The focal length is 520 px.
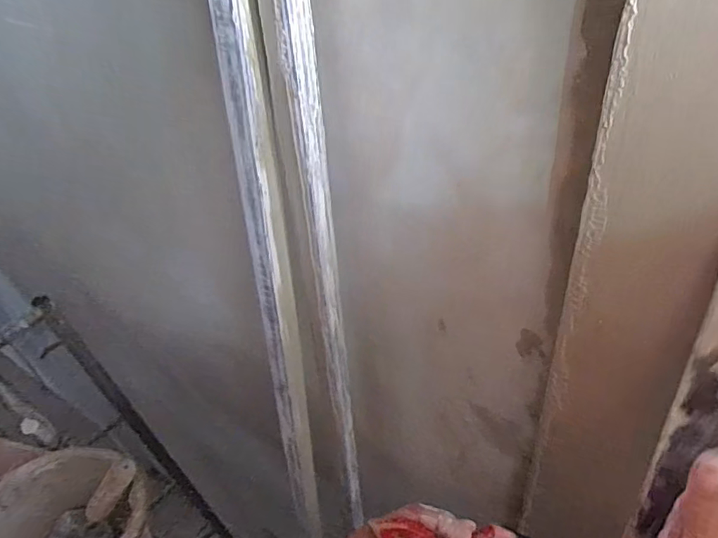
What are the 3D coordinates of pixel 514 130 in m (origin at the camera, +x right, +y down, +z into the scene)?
(0.125, -0.110, 0.408)

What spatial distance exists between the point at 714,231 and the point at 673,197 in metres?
0.031

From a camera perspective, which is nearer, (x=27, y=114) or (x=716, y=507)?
(x=716, y=507)

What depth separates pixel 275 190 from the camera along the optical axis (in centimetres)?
52.8

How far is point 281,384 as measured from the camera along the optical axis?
27.69 inches

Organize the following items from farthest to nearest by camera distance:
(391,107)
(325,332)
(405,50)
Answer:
(325,332) → (391,107) → (405,50)

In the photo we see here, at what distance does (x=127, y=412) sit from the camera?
1.883 meters

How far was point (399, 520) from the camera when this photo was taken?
400mm

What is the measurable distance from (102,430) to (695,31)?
206.8cm

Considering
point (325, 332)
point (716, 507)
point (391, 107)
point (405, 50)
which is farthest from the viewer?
point (325, 332)

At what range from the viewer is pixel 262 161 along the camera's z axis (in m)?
0.506

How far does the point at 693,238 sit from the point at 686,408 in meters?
0.120

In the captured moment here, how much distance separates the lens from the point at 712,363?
1.041 feet

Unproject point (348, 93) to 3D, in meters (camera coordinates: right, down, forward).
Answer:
(-0.007, -0.163, 0.491)

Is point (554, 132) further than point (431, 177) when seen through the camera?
No

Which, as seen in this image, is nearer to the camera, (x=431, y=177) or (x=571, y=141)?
(x=571, y=141)

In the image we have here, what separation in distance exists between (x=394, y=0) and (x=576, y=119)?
168 mm

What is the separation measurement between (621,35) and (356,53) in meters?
0.242

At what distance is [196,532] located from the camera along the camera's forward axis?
7.858 feet

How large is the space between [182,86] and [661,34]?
0.926 m

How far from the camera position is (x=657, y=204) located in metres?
0.315

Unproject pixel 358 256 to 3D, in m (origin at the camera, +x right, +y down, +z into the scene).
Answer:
(0.002, -0.016, 0.657)

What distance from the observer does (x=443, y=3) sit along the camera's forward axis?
1.259 feet
